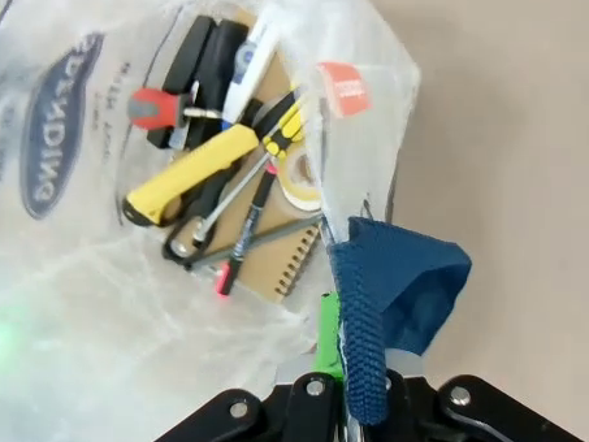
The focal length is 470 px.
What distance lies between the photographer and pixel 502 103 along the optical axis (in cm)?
34.5

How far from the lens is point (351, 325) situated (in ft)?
0.355

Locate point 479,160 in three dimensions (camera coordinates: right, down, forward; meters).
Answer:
(0.149, -0.049, 0.360)

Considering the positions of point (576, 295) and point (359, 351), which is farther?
point (576, 295)

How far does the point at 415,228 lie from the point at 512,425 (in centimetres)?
30.7

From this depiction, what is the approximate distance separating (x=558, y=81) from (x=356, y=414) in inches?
13.51

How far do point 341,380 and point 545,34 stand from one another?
0.341m

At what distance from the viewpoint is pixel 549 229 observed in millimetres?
362

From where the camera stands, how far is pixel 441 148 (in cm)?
36.4

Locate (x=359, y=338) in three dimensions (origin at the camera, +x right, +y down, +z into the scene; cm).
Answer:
(1.5, 2.7, 10.6)

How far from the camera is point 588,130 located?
1.096 feet

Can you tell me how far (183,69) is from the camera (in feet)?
1.042

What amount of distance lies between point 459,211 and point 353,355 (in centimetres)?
29.8

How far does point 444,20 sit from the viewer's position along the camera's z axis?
0.337 meters

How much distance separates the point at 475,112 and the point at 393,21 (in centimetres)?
9.7

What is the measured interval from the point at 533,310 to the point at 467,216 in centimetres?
11.0

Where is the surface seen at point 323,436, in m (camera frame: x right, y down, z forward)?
(0.006, 0.045, 0.093)

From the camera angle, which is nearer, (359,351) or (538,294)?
(359,351)

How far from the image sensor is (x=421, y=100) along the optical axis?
35.7 centimetres

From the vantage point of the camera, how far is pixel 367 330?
0.106 m
